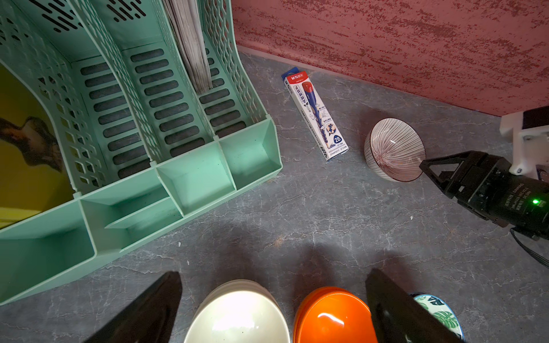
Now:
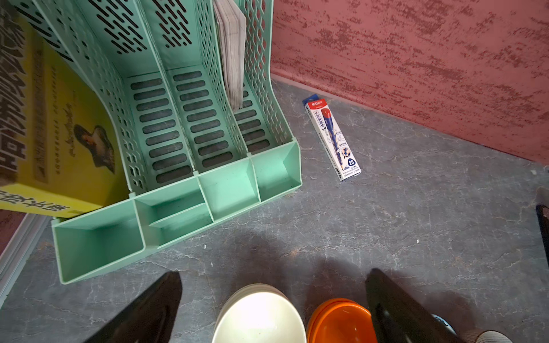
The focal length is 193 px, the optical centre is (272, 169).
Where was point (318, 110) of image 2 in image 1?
[299, 84]
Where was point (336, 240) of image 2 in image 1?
[324, 224]
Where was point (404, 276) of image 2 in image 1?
[398, 255]
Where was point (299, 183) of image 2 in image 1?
[280, 165]
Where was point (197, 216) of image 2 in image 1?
[167, 211]
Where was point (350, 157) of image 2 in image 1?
[336, 133]
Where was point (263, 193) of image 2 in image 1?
[240, 180]
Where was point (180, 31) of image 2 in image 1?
[128, 0]
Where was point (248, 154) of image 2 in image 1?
[215, 138]
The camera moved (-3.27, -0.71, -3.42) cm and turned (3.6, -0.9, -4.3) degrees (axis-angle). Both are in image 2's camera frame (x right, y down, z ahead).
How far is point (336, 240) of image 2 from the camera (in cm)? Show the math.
Match in image 1: (324, 224)
Lens distortion: small
Without the rotation = (324, 224) rotated by (-3.6, 0.9, 4.3) degrees = (324, 242)
Disparity in x = 324 − 336 = -12 px
Pixels from centre = 324 − 272 = 52 px
Depth = (focal length × move right − pixels from centre × move ahead) ÷ disparity = (193 × (-3.27) − 52 × (-3.42)) ÷ (-12) = (-631.11 − (-177.84)) ÷ (-12) = -453.27 ÷ (-12) = 37.8 cm
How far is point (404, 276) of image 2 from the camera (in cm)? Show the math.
Match in image 1: (398, 255)
Lens distortion: small, but non-square pixels can throw off triangulation
Depth ≈ 37.8 cm
